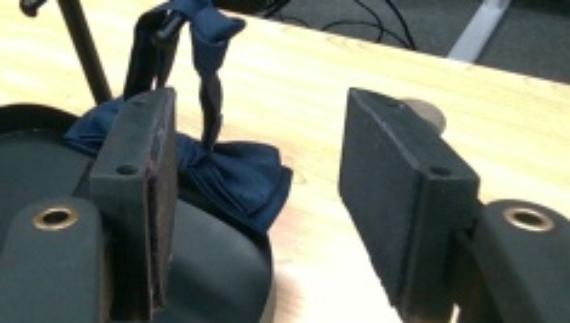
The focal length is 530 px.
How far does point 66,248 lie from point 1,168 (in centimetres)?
38.1

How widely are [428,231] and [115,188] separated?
4.5 cm

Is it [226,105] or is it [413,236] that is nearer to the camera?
[413,236]

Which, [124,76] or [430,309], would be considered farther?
[124,76]

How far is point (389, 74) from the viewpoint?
17.67 inches

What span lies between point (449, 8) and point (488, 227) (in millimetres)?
1734

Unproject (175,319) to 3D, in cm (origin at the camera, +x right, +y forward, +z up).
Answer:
(-6.3, 30.2, -8.9)

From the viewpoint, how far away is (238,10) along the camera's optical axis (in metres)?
0.214

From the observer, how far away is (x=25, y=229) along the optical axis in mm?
64

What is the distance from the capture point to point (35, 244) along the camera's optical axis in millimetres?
62

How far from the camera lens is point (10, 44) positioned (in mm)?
515

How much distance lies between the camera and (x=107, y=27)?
20.71 inches

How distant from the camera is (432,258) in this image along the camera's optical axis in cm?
8.1

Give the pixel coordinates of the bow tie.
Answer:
(231,176)

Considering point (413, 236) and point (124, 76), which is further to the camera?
point (124, 76)

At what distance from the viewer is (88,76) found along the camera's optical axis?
30.0cm

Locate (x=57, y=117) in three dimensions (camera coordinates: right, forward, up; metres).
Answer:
(-0.179, 0.394, 0.034)

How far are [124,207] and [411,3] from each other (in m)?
1.749
